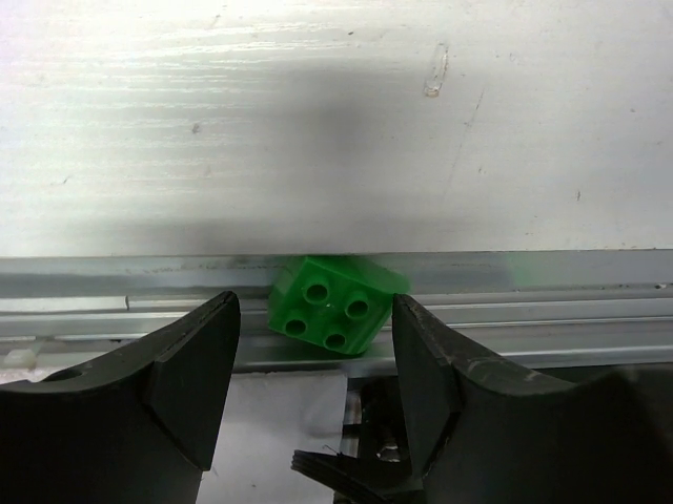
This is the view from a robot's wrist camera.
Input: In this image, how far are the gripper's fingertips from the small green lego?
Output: ~9 mm
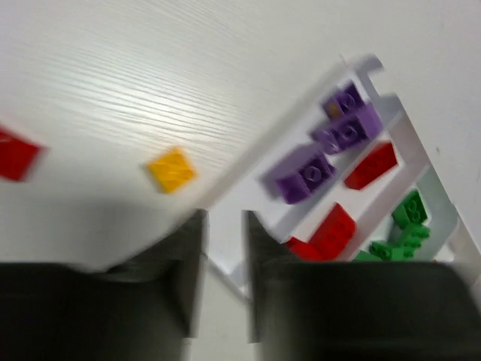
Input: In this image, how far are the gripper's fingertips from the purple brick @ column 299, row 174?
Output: ~142 mm
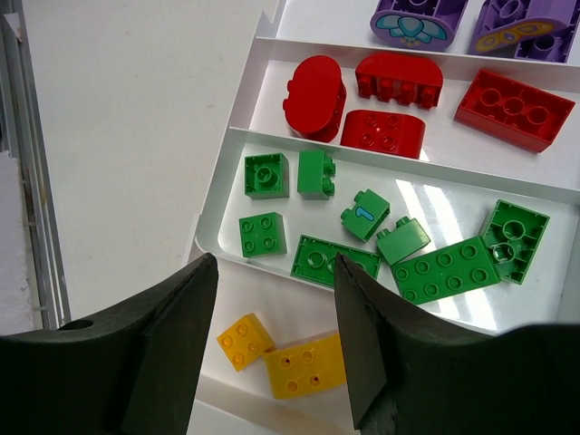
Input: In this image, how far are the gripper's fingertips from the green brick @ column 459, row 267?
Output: ~143 mm
